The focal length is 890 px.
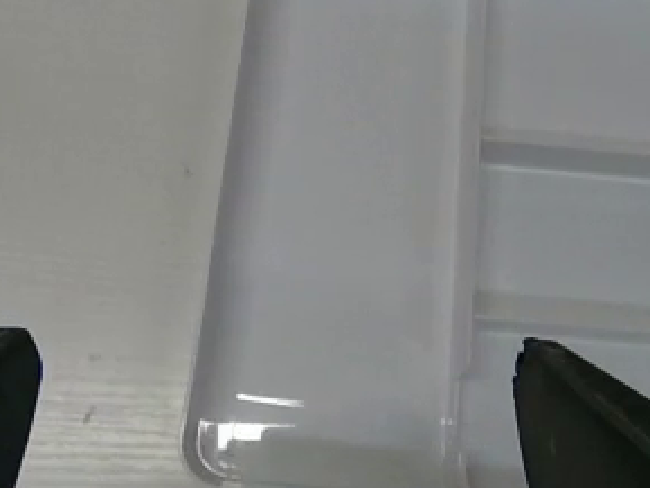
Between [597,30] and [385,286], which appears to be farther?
[597,30]

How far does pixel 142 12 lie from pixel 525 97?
7.54 inches

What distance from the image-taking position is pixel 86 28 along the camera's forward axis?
430 millimetres

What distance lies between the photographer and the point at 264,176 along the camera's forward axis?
417 millimetres

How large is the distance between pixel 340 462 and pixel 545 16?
0.784 feet

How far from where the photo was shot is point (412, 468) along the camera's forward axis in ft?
1.278

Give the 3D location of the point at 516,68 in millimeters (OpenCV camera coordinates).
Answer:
(93, -86, 435)

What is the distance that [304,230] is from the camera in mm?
412

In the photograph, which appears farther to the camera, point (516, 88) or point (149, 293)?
point (516, 88)

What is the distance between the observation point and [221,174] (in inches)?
16.38

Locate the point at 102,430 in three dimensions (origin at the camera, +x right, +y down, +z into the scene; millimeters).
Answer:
(-98, 83, 387)

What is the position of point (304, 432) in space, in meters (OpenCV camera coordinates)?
(-0.009, 0.084, 0.391)

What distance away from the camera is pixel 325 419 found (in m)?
0.393

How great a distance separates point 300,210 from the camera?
0.415m

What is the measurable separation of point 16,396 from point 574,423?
8.6cm

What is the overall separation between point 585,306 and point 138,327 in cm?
20.5

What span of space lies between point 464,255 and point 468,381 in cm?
5.8

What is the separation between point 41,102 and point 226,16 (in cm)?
9.9

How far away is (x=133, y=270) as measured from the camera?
404 mm

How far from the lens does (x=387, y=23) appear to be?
43.9 cm

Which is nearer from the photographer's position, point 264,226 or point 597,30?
point 264,226
